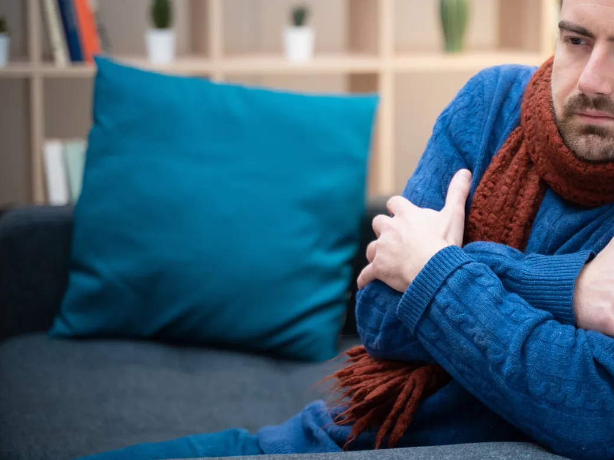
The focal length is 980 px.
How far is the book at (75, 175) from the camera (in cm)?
251.6
